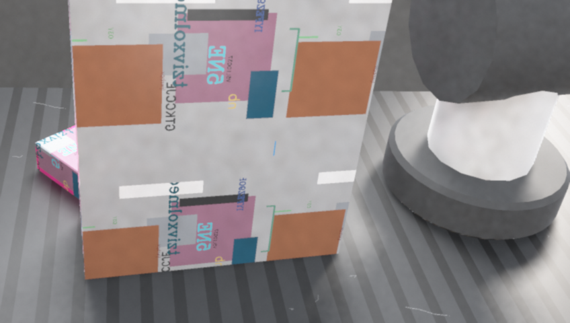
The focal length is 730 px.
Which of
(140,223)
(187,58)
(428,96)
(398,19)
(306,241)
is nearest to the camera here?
(187,58)

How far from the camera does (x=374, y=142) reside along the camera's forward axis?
62.9 centimetres

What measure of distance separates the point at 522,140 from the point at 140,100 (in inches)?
10.94

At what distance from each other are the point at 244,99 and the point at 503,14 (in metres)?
0.167

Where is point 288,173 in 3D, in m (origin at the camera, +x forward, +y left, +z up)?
(0.453, -0.002, -0.008)

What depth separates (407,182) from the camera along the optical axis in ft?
1.792

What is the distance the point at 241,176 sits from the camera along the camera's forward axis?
44.4 centimetres

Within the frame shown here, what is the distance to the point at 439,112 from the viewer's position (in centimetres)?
54.7

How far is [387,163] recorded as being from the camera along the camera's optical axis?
57.4 cm

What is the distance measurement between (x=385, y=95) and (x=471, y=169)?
17.8cm

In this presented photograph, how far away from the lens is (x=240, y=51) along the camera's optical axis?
394mm

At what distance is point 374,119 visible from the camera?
66.1 centimetres

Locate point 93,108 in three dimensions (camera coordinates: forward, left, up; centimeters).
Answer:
(39.1, 10.2, 2.8)

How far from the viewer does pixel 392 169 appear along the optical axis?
0.563 metres

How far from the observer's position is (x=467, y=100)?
0.488 metres

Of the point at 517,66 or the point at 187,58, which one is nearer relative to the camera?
the point at 187,58

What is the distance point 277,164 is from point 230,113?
5.0cm

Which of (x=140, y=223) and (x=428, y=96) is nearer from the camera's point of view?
(x=140, y=223)

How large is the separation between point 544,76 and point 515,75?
0.024 meters

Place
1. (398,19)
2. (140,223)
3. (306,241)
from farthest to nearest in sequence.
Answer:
(398,19) → (306,241) → (140,223)

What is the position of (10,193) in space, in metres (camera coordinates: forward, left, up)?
(0.519, 0.194, -0.023)

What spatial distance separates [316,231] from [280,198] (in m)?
0.042
